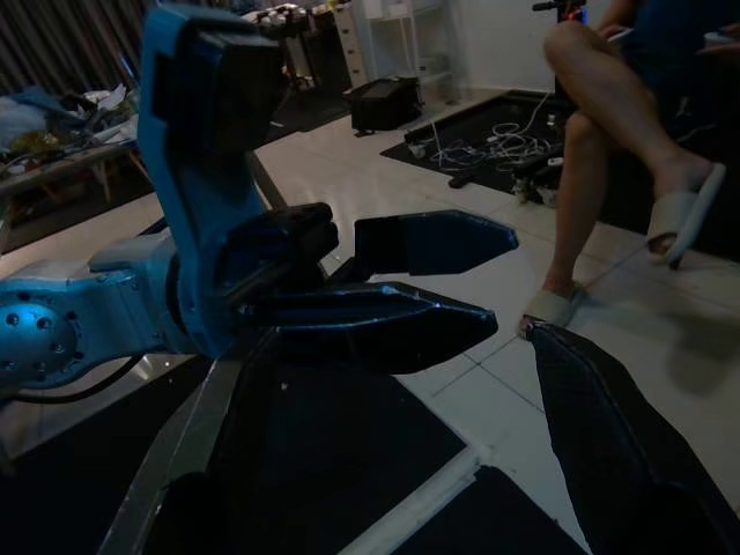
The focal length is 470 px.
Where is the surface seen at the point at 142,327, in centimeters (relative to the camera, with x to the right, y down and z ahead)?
(-10.6, 2.8, 22.1)

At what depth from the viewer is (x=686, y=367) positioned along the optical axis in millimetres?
973

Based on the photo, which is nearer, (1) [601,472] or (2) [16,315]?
(1) [601,472]

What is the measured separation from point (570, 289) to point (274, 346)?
3.866ft

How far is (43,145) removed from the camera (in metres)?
1.25

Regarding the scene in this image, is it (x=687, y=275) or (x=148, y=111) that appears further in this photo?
(x=687, y=275)

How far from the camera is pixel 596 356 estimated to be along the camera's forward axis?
0.288ft

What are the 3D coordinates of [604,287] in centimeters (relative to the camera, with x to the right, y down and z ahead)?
(60.4, 4.7, 120.6)

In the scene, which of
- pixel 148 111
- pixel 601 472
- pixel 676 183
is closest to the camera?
pixel 601 472

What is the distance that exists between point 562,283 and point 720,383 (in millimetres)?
366

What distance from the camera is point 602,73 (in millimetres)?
949

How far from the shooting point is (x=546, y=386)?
0.10 m

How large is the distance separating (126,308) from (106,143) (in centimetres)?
116.9

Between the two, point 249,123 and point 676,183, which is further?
point 676,183

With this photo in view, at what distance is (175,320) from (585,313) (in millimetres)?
1128

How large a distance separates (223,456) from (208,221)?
11.9 centimetres

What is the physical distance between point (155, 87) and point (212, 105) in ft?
0.06

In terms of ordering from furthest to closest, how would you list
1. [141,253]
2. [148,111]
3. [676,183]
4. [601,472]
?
1. [676,183]
2. [141,253]
3. [148,111]
4. [601,472]

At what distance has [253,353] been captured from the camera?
91 millimetres

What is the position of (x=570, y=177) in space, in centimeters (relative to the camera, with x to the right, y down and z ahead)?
(44.7, -20.3, 104.2)

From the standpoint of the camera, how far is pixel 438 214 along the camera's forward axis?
18.3 cm

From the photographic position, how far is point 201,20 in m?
0.14

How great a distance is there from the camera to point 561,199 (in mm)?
1080
